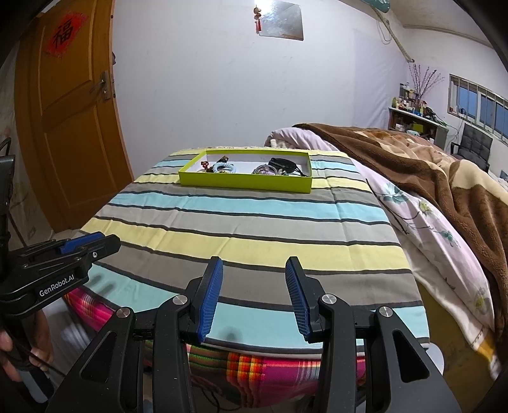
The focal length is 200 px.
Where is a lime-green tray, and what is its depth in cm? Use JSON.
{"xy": [246, 159], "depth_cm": 49.7}
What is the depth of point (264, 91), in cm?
129.2
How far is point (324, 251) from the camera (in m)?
0.236
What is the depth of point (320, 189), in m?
0.362
